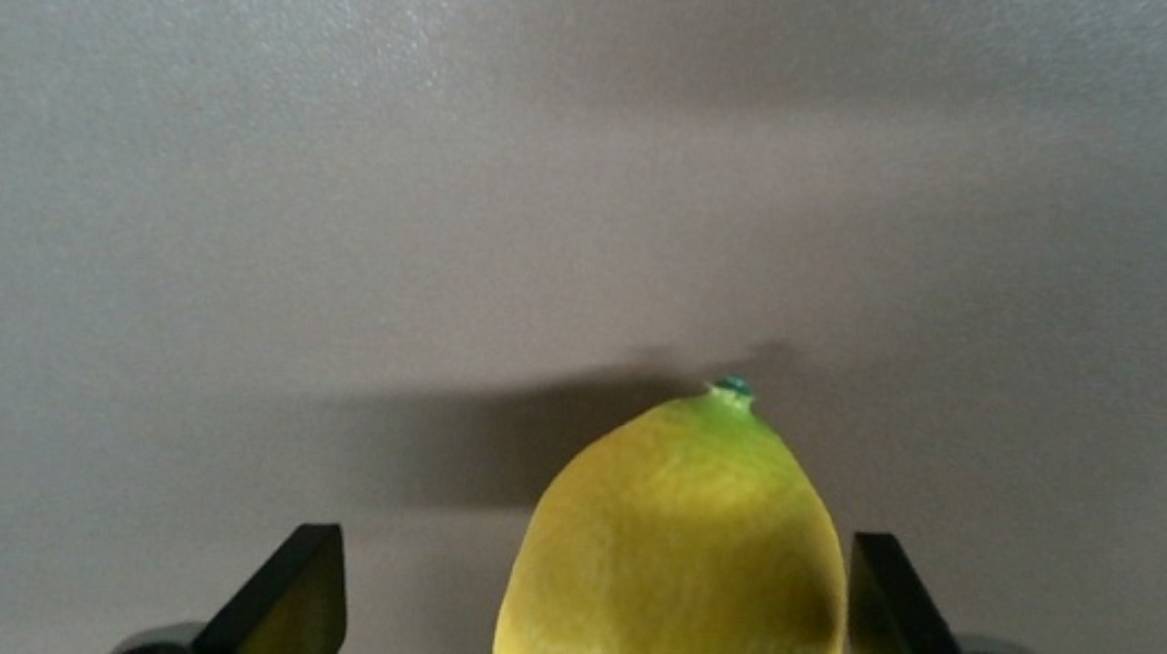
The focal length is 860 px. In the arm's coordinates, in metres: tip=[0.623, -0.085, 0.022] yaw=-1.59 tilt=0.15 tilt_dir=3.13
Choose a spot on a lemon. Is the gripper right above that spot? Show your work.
Lemon: pixel (668, 593)
Going straight down, the gripper lands at: (598, 573)
Gap right in the picture ≈ 0.014 m
Gap up in the picture ≈ 0.016 m (measured in the arm's xy plane; from this camera angle, the point appears below the landing spot)
Picture right, in the arm's axes = (cos(yaw), sin(yaw)) = (cos(-1.59), sin(-1.59)) = (-0.019, -1.000)
Picture up, in the arm's axes = (-sin(yaw), cos(yaw)) = (1.000, -0.019)
Move = gap right × picture right + gap up × picture up = 0.014 × (-0.019, -1.000) + 0.016 × (1.000, -0.019) = (0.016, -0.014) m
New position = tip + move = (0.623, -0.085) + (0.016, -0.014) = (0.639, -0.099) m
Distance to move = √(0.016² + (-0.014)²) = 0.021 m
Lined up (within 0.02 m)? 0.021 ≥ 0.02, so no
